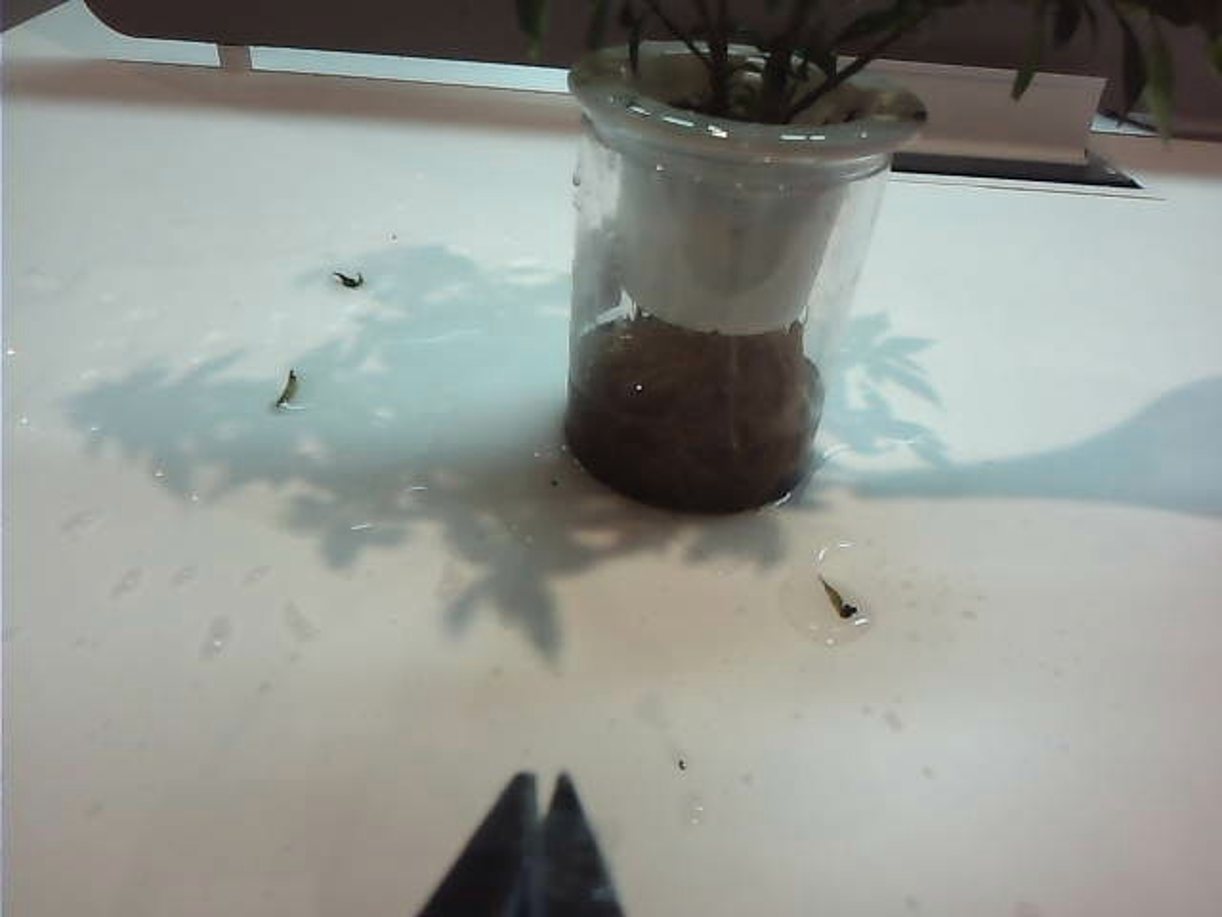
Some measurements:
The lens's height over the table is 21 cm.
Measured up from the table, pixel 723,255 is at 10 cm.
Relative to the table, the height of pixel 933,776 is 0 cm.
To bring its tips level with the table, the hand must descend 12 cm.
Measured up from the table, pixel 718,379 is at 5 cm.
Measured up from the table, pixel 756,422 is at 3 cm.
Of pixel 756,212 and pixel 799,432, pixel 756,212 is higher.
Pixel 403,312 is 0 cm above the table.
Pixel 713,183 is 12 cm above the table.
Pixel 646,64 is 14 cm above the table.
